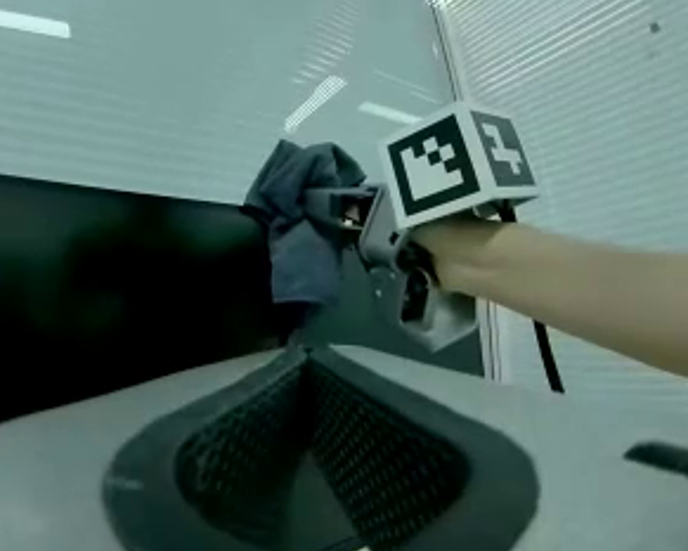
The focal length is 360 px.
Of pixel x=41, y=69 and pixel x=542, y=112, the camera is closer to pixel x=41, y=69.
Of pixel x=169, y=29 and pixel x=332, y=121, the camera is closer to pixel x=169, y=29.
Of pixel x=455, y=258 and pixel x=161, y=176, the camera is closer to pixel x=455, y=258.
